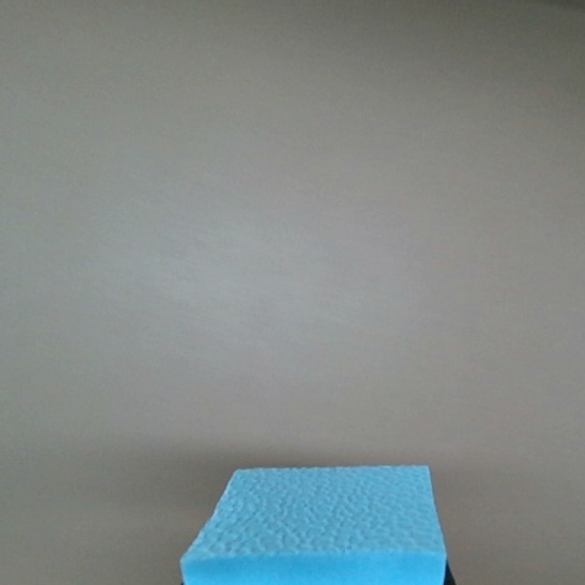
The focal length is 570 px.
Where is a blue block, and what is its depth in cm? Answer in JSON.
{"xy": [313, 574], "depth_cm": 11.9}
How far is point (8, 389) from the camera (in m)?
0.32
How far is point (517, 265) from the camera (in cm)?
35.9
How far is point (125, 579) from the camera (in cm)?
32.6
